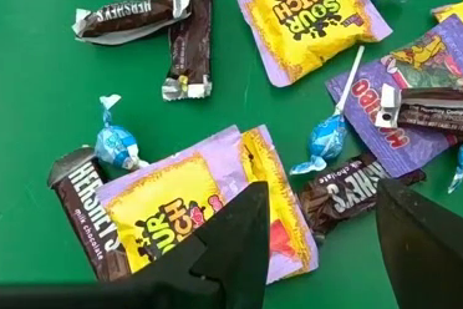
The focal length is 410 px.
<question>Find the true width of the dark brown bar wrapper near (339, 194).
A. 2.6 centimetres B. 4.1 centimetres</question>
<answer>A.</answer>
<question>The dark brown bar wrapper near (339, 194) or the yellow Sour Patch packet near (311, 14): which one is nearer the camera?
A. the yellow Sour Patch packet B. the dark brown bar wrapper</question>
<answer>B.</answer>
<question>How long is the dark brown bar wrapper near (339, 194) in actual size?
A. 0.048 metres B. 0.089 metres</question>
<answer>A.</answer>
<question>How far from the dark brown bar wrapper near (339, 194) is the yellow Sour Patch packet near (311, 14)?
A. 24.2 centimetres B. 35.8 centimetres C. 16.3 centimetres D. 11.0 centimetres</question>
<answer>D.</answer>
